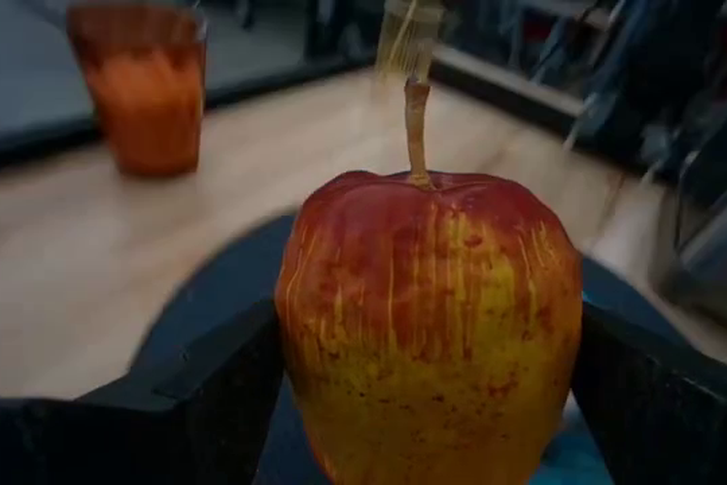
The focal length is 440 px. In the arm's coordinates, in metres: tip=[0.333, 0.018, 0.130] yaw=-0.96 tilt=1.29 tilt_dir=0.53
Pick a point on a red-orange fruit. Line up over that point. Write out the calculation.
Red-orange fruit: pixel (430, 324)
Spot straight below the gripper: (432, 322)
Offset right in the image ≈ -0.008 m
Offset up in the image ≈ -0.022 m
Image right, in the arm's axes = (cos(yaw), sin(yaw)) = (cos(-0.96), sin(-0.96)) = (0.574, -0.819)
Image up, in the arm's axes = (-sin(yaw), cos(yaw)) = (0.819, 0.574)
Move = offset right × image right + offset up × image up = -0.008 × (0.574, -0.819) + (-0.022) × (0.819, 0.574) = (-0.023, -0.006) m
New position = tip + move = (0.333, 0.018) + (-0.023, -0.006) = (0.310, 0.012) m
Distance to move = √((-0.023)² + (-0.006)²) = 0.024 m
Already lined up (within 0.02 m)? 0.024 ≥ 0.02, so no
